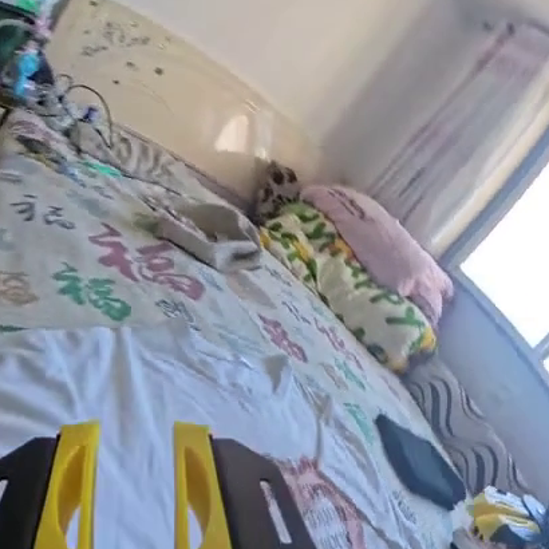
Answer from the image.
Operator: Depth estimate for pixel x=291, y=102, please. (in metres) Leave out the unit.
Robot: 2.293
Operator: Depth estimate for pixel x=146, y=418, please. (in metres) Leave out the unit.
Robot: 0.316
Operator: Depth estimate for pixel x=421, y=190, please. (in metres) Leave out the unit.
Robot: 2.296
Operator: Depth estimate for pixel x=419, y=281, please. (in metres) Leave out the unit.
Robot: 1.795
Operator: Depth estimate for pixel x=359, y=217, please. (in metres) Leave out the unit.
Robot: 1.975
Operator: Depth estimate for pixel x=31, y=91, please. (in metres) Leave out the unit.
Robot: 1.259
